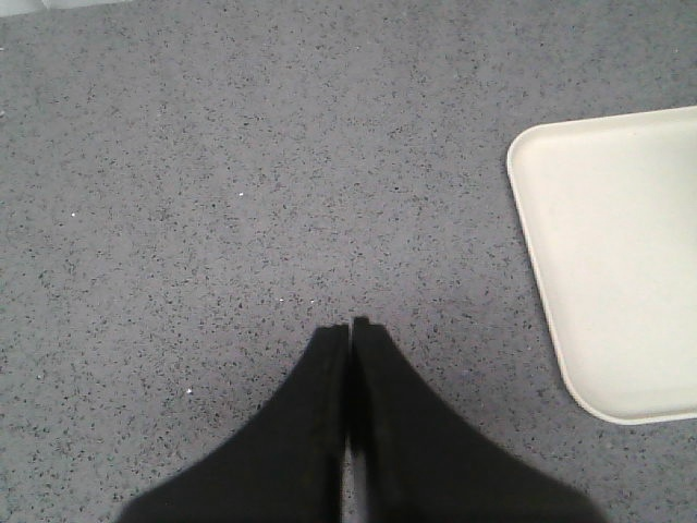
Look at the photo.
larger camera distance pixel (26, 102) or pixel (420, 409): Pixel (26, 102).
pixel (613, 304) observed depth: 36.6cm.
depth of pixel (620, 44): 46.1cm.
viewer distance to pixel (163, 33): 50.0cm.
